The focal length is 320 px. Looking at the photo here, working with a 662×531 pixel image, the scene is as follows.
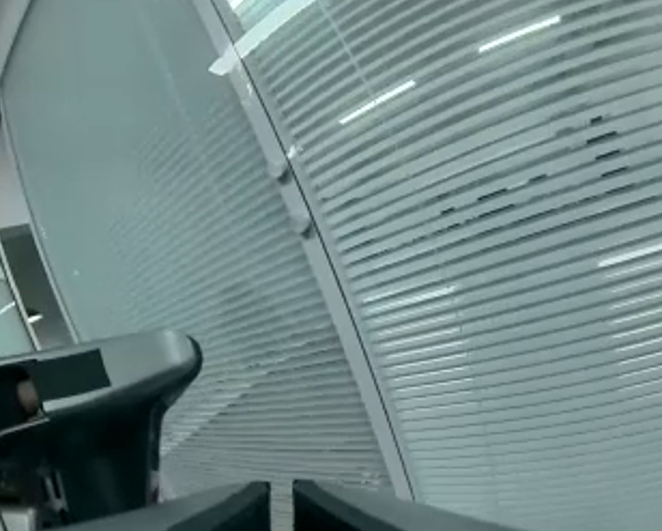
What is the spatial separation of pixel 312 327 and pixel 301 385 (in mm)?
151

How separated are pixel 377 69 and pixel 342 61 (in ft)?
0.208

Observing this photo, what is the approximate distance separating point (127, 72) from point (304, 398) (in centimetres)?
96.6

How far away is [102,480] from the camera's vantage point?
0.109 metres

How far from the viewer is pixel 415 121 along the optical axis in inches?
20.05

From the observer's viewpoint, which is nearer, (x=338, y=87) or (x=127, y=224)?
(x=338, y=87)

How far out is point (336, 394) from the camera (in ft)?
2.166

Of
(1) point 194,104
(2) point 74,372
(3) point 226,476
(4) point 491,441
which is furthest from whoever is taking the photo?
(3) point 226,476

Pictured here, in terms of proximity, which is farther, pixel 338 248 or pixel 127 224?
pixel 127 224

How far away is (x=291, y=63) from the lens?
0.567 m

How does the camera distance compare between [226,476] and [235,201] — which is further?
[226,476]

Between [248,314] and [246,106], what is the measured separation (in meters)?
0.441

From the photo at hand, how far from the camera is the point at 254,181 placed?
0.647 meters

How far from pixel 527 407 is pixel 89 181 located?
1.286 m

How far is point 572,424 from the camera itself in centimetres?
45.9

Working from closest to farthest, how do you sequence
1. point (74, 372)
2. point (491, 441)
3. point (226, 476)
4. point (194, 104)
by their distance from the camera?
point (74, 372) < point (491, 441) < point (194, 104) < point (226, 476)

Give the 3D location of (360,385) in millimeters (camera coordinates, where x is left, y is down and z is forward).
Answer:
(-63, 237, 620)

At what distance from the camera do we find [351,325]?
60.6 centimetres

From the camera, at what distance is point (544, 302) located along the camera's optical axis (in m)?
0.468

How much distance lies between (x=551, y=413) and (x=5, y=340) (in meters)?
2.804

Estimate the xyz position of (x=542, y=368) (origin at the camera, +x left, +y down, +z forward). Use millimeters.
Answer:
(-350, 153, 477)

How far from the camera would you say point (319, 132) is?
1.888 ft

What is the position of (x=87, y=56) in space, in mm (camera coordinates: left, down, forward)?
(715, -695, 786)
